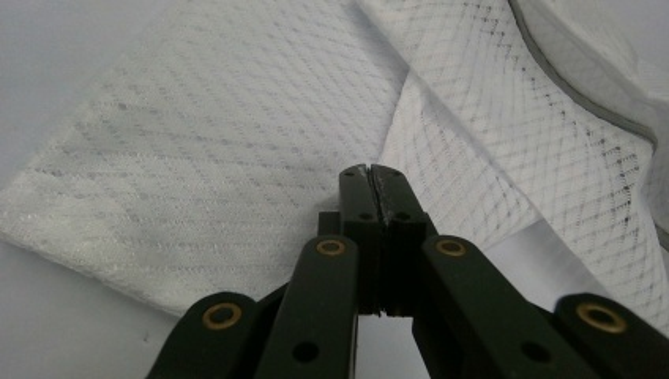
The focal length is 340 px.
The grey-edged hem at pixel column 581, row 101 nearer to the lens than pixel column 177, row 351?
nope
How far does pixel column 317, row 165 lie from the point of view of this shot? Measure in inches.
Pixel column 317, row 165 sits about 6.1 inches away.
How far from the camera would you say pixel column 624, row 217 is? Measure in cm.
About 19.5 centimetres.
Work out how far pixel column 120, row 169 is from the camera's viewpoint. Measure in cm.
Looks like 12.6 centimetres.
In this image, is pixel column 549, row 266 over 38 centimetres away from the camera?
nope
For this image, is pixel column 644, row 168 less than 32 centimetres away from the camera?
yep
